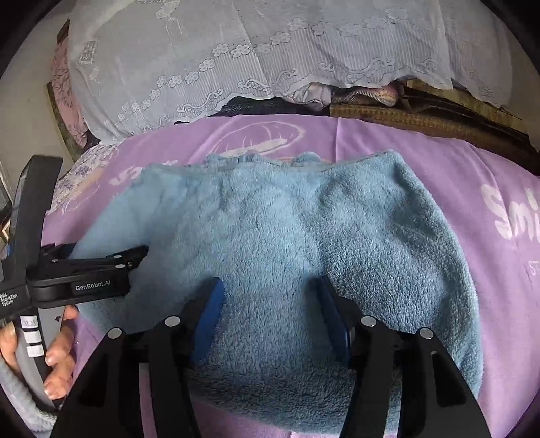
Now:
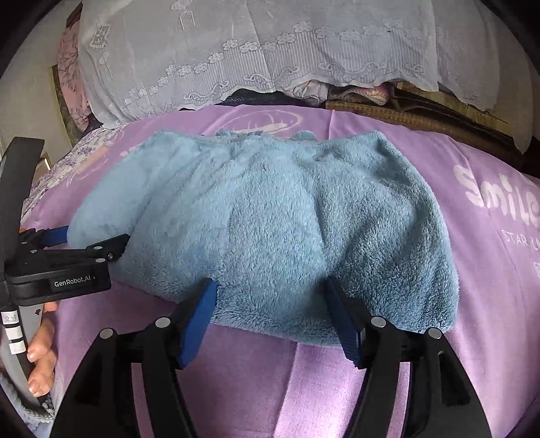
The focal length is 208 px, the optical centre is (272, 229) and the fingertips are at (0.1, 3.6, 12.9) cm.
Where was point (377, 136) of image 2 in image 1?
[393, 159]
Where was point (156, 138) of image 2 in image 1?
[144, 175]
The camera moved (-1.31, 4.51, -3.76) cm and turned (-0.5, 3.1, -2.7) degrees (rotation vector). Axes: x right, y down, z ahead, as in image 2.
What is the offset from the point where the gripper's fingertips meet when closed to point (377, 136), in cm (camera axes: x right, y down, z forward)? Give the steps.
In image 1: (393, 159)
Lens distortion: too large to triangulate
Depth ≈ 19.4 cm
Right of the camera ≈ 11.7 cm
Down from the camera ≈ -10.4 cm
From the fingertips = (right, down, depth) - fingertips = (11.7, -10.4, 19.4) - (0.1, 3.6, 12.9) = (11.6, -14.0, 6.5) cm
Between the fingers? no
